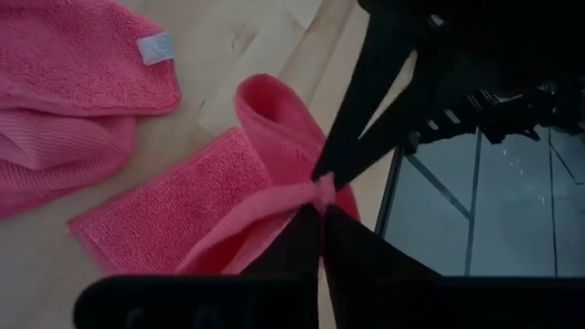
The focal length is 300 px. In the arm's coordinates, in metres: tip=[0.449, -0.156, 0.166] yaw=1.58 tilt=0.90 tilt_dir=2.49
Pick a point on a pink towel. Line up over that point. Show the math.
Pink towel: at (321, 191)
Spot straight below the gripper: (186, 241)
Offset right in the picture ≈ -0.007 m (as if seen from straight overhead; perspective puts the point's pixel right of the landing spot)
Offset up in the picture ≈ 0.008 m
Picture right, in the arm's axes = (cos(yaw), sin(yaw)) = (cos(1.58), sin(1.58)) = (-0.009, 1.000)
Picture up, in the arm's axes = (-sin(yaw), cos(yaw)) = (-1.000, -0.009)
Move = offset right × picture right + offset up × picture up = -0.007 × (-0.009, 1.000) + 0.008 × (-1.000, -0.009) = (-0.008, -0.007) m
Target = tip + move = (0.449, -0.156) + (-0.008, -0.007) = (0.441, -0.163) m
Distance to move = √((-0.008)² + (-0.007)²) = 0.011 m
Lined up before moving (within 0.02 m)? 0.011 < 0.02, so yes
